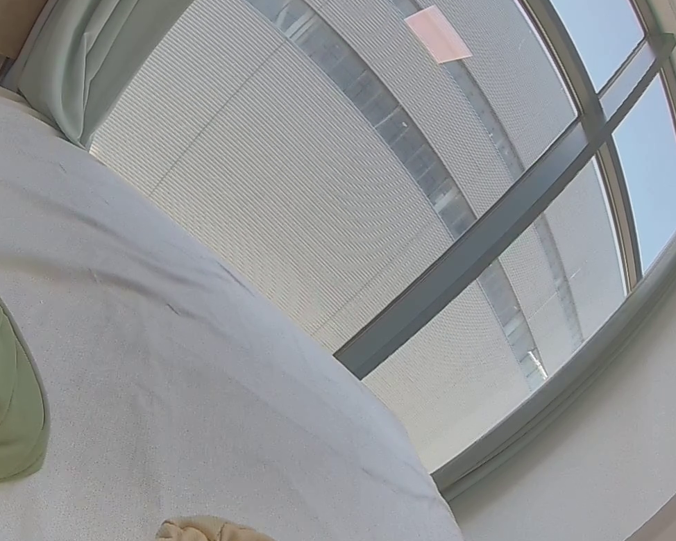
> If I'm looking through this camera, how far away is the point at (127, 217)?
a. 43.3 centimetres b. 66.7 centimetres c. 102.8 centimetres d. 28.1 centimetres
b
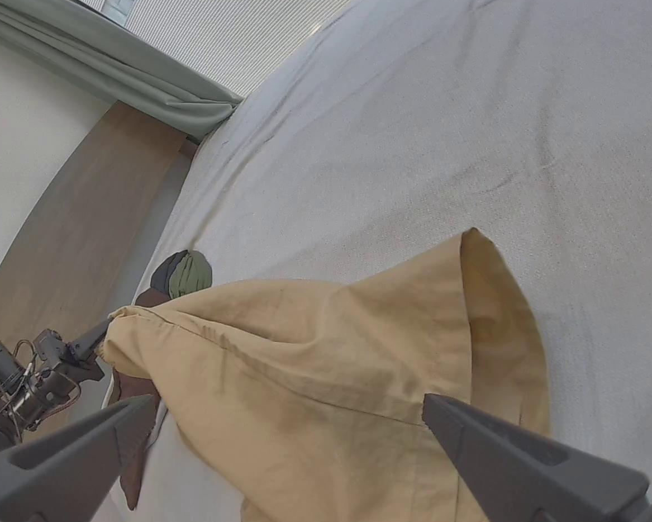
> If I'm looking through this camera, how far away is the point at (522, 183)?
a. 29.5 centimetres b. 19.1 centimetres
b
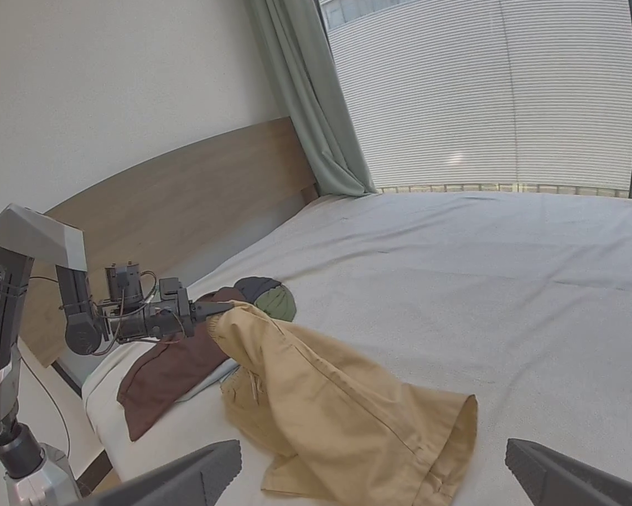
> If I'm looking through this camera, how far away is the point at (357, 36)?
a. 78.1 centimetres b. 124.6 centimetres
b
